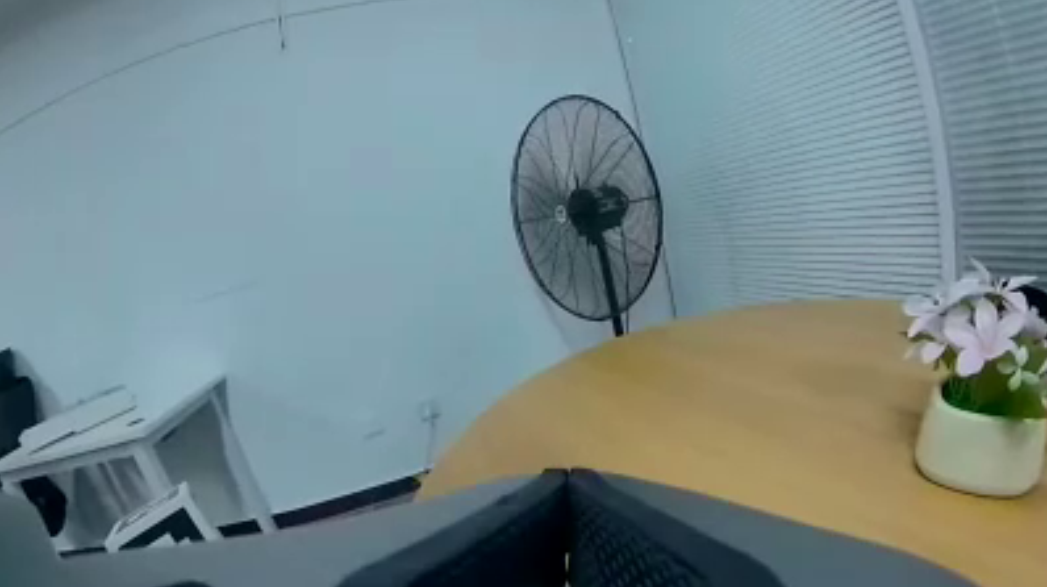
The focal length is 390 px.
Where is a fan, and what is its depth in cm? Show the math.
Pixel: (587, 190)
Edges: (586, 98), (586, 317)
Apparent size = 317 - 98 = 219 px
True size ~ 80.6 cm
Distance from the camera = focal length * true size / apparent size = 390 * 80.6 / 219 = 143.5 cm
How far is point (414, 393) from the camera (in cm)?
162.6
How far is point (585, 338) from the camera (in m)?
1.818
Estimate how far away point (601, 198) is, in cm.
135.9
